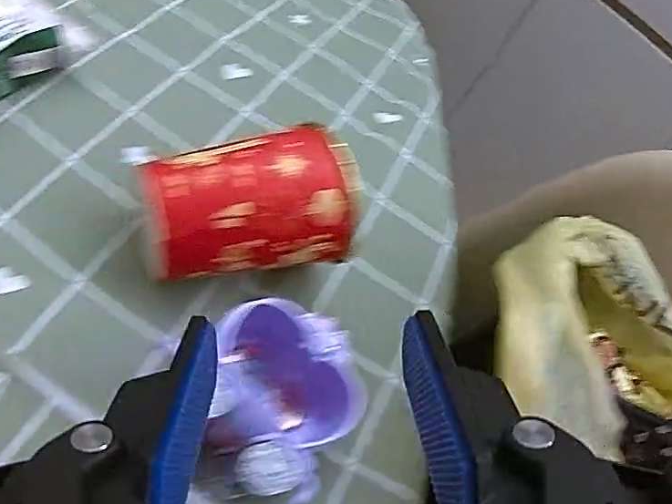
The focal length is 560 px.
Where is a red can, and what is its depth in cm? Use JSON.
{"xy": [253, 204], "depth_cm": 22.5}
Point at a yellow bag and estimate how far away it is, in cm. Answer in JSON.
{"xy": [604, 309], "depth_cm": 32.7}
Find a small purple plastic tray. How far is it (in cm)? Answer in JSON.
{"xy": [290, 391], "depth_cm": 22.0}
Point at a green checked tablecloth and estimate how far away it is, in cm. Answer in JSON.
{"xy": [21, 345], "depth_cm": 20.3}
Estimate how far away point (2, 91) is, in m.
0.27
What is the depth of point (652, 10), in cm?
89.3
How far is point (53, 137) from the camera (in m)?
0.27
